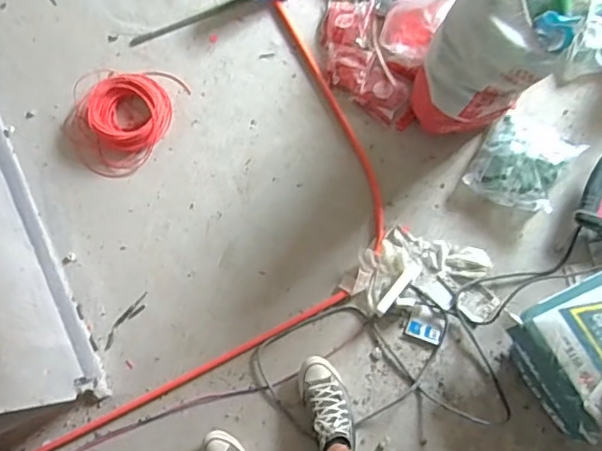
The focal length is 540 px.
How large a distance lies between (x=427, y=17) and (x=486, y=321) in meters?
0.810

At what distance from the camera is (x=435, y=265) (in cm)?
146.8

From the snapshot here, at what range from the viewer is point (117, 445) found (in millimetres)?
1334

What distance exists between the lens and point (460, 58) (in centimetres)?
132.0

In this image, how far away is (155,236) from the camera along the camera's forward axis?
147.7 centimetres

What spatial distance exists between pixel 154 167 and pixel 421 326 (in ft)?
2.784

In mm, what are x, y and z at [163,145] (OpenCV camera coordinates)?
(-392, -225, 1541)

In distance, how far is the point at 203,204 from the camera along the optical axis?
1497mm

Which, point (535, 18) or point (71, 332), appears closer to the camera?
point (535, 18)

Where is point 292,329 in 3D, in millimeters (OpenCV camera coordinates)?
(-23, 275, 1421)

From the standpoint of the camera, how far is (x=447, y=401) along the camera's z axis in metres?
1.381

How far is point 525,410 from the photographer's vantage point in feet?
4.428

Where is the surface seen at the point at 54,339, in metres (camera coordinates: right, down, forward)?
(-0.566, 0.261, 1.207)

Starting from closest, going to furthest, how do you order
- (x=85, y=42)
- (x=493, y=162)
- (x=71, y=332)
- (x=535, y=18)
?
(x=535, y=18) < (x=71, y=332) < (x=493, y=162) < (x=85, y=42)

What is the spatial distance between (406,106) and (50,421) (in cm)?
127.5

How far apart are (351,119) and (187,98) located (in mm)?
473

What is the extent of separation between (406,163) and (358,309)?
43.0 cm

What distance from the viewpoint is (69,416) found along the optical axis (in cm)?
135.5

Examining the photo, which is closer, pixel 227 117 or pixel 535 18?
pixel 535 18

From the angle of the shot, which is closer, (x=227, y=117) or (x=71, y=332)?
(x=71, y=332)

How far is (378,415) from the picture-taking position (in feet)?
4.442

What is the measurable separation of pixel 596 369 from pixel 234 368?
2.755 feet

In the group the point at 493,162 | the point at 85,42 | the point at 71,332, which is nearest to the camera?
the point at 71,332
